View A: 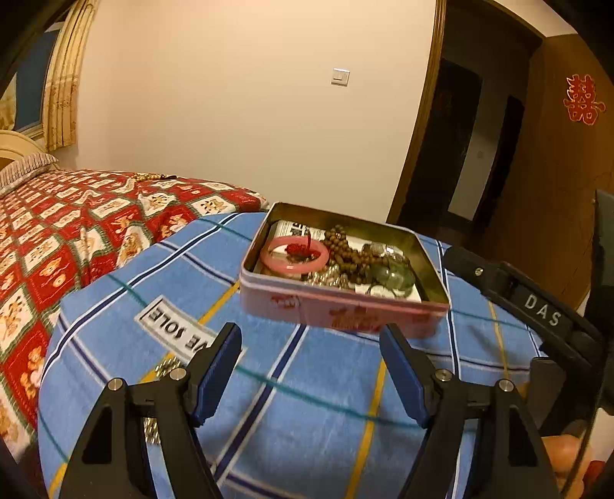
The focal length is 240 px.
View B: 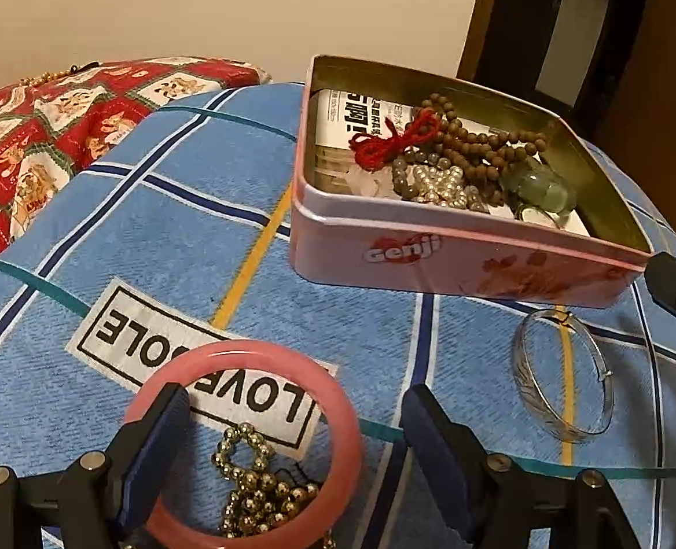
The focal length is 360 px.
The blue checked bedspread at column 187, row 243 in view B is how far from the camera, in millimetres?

Looking through the camera, the blue checked bedspread at column 187, row 243 in view B is about 147 mm away.

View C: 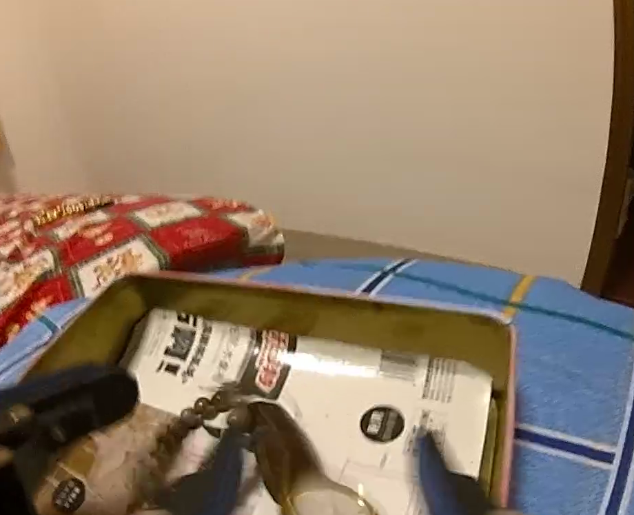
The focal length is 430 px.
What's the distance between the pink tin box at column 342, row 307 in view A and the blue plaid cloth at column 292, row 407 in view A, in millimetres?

The distance from the pink tin box at column 342, row 307 in view A to the blue plaid cloth at column 292, row 407 in view A is 91 mm.

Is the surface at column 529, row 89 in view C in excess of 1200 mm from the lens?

No.

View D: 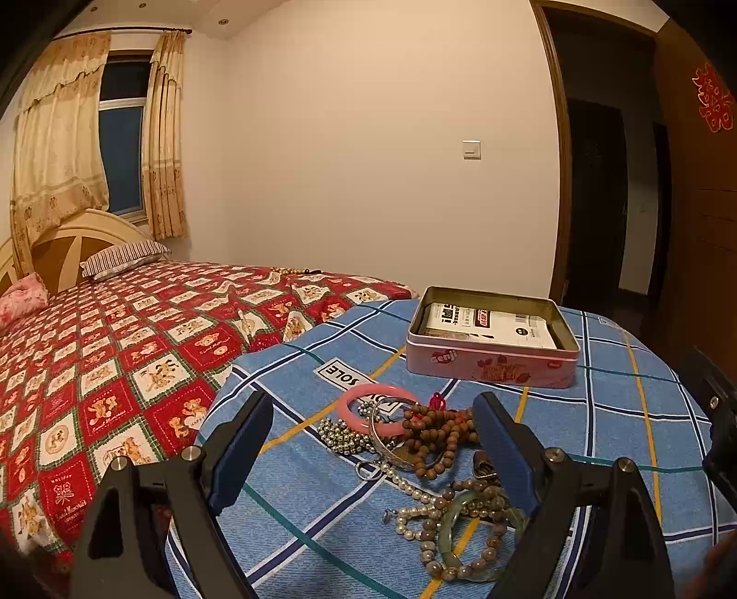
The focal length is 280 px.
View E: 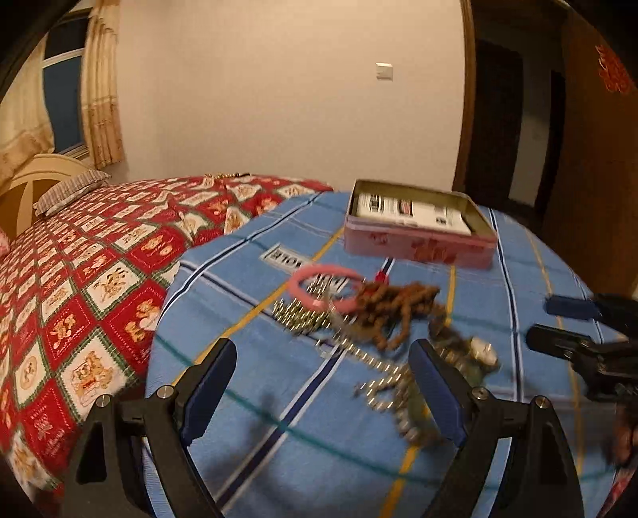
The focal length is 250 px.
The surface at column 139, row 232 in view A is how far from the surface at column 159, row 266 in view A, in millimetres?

The distance separating the surface at column 159, row 266 in view A and the surface at column 139, row 232 in view A is roughly 122 mm.

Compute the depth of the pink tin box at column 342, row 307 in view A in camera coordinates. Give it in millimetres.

Seen from the camera, the pink tin box at column 342, row 307 in view A lies at a depth of 195 mm.

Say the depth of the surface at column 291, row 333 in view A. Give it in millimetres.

The surface at column 291, row 333 in view A has a depth from the camera of 201 mm.

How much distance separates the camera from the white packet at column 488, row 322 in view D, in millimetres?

The white packet at column 488, row 322 in view D is at a depth of 395 mm.

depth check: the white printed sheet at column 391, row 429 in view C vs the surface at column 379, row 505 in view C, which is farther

Comparing how far the white printed sheet at column 391, row 429 in view C and the surface at column 379, row 505 in view C are from the camera, the farther is the white printed sheet at column 391, row 429 in view C.

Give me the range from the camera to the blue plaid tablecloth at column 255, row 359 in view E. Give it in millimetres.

The distance between the lens and the blue plaid tablecloth at column 255, row 359 in view E is 168 mm.

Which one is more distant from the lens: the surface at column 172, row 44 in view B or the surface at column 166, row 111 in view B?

Of the surface at column 172, row 44 in view B and the surface at column 166, row 111 in view B, the one farther from the camera is the surface at column 172, row 44 in view B.

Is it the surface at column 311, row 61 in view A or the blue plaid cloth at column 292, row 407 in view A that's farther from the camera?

When the surface at column 311, row 61 in view A and the blue plaid cloth at column 292, row 407 in view A are compared by camera distance, the farther is the surface at column 311, row 61 in view A.

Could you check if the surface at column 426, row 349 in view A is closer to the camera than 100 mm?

No.

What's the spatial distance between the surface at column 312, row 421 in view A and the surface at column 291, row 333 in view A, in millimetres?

In the real scene, the surface at column 312, row 421 in view A and the surface at column 291, row 333 in view A are separated by 82 mm, point to point.

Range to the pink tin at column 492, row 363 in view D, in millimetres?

From the lens, the pink tin at column 492, row 363 in view D is about 275 mm away.

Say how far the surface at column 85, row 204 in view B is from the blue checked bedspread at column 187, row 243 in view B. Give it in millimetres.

Going straight from the surface at column 85, row 204 in view B to the blue checked bedspread at column 187, row 243 in view B covers 63 mm.

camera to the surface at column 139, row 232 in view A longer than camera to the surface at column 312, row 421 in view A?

Yes.

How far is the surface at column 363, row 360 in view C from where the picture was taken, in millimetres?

In camera coordinates, the surface at column 363, row 360 in view C has a depth of 187 mm.

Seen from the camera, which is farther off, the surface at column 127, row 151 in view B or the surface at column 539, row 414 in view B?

As for the surface at column 127, row 151 in view B and the surface at column 539, row 414 in view B, the farther away is the surface at column 127, row 151 in view B.

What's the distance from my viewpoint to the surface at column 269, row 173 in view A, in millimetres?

In camera coordinates, the surface at column 269, row 173 in view A has a depth of 1314 mm.

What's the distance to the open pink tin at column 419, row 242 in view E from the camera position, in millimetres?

The estimated depth of the open pink tin at column 419, row 242 in view E from the camera is 267 mm.

